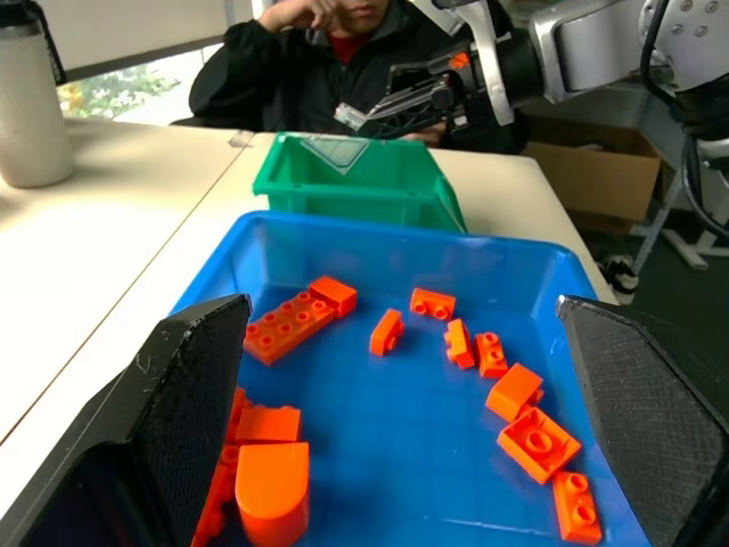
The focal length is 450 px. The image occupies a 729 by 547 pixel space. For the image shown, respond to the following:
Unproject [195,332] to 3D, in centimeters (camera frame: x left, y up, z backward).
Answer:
(2.7, -0.9, -7.2)

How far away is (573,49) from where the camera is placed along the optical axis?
0.273 m

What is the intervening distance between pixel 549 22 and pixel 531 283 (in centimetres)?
16.8

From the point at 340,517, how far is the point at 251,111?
817mm

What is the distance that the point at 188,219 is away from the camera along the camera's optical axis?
17.23 inches

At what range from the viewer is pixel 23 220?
16.68 inches

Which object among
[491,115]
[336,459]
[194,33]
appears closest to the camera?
[336,459]

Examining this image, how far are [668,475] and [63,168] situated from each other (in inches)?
23.29

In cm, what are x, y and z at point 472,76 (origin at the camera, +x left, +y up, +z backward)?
(-7.3, 13.4, -30.1)

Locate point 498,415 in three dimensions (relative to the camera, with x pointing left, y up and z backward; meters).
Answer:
(-0.076, -0.079, -0.254)

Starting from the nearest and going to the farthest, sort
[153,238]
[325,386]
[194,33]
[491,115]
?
[325,386] < [491,115] < [153,238] < [194,33]

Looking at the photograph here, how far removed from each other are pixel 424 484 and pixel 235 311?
0.169 meters

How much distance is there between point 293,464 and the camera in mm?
190

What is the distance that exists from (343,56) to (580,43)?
0.670m

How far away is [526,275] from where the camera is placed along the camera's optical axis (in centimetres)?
31.7

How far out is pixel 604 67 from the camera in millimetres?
272

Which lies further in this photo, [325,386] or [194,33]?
[194,33]

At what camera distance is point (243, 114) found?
86.2 centimetres

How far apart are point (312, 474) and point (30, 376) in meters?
0.188

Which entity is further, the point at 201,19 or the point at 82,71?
the point at 201,19

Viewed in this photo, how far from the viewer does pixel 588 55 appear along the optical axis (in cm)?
27.1

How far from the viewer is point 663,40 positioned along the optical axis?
25.3cm
